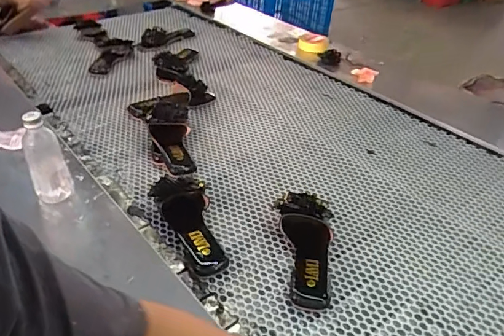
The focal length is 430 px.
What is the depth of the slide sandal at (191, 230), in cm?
77.1
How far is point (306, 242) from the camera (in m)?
0.71
